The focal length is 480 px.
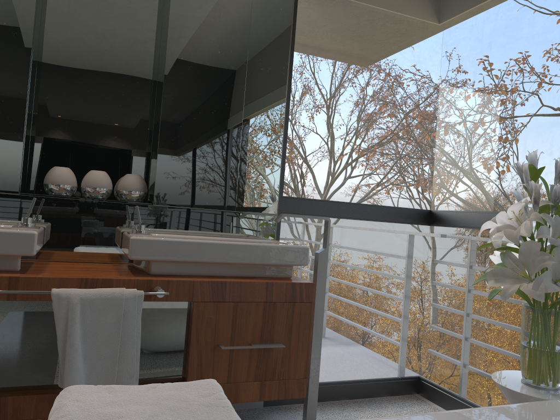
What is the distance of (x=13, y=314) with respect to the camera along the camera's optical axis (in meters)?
1.66

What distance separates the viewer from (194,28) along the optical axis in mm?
2291

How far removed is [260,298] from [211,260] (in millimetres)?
250

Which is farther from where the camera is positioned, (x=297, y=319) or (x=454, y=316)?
(x=454, y=316)

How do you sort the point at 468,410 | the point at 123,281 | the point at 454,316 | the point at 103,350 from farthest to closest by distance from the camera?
the point at 454,316, the point at 123,281, the point at 103,350, the point at 468,410

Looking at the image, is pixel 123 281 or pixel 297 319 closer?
pixel 123 281

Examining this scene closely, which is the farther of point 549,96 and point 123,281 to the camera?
point 549,96

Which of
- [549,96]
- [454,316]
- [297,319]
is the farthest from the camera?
[454,316]

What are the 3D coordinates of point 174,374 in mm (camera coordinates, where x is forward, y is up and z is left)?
(1868, -652, 406)

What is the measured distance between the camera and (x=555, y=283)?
5.07 feet

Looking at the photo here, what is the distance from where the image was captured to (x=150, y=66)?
244 centimetres

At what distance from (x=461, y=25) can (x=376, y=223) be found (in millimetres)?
2470

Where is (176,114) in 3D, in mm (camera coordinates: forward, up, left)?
(2261, 425, 481)

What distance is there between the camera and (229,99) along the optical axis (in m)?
2.36

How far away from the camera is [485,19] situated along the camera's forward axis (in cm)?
510

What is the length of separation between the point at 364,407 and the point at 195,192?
1445mm

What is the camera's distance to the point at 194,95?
229 centimetres

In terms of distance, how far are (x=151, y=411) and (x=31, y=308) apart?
108 centimetres

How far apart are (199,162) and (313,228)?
2840 mm

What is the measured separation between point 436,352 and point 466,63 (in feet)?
13.6

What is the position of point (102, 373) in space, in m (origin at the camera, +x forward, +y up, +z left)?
(1.64, -0.57, 0.60)

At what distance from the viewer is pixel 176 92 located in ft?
7.41

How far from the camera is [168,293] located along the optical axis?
1.73 metres
